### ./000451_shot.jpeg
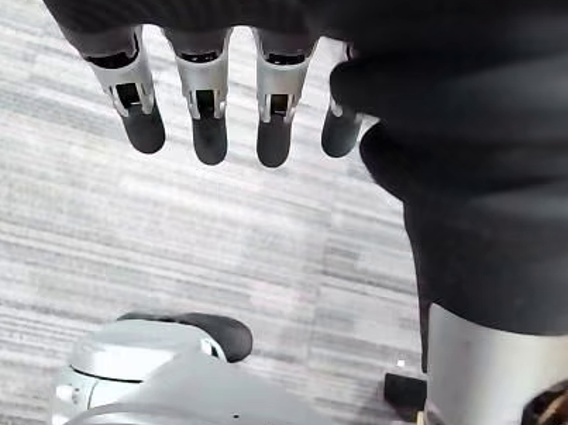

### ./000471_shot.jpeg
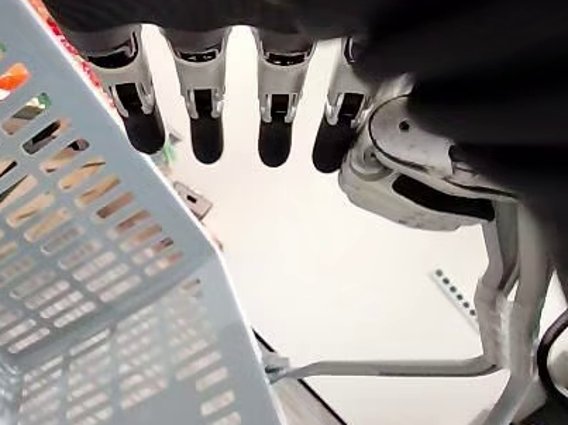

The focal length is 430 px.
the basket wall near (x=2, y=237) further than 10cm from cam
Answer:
Yes
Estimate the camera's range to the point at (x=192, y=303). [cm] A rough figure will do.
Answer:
About 31cm
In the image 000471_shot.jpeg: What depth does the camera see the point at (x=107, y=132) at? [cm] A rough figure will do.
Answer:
About 28cm
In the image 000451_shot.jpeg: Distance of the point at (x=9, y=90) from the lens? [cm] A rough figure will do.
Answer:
About 57cm
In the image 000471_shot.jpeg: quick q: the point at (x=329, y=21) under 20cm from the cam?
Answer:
Yes
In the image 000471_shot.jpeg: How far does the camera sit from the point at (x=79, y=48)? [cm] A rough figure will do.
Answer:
About 10cm
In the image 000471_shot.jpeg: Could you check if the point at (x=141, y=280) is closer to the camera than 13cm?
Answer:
No
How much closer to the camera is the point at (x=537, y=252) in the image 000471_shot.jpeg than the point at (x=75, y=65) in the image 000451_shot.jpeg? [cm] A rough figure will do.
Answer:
43cm
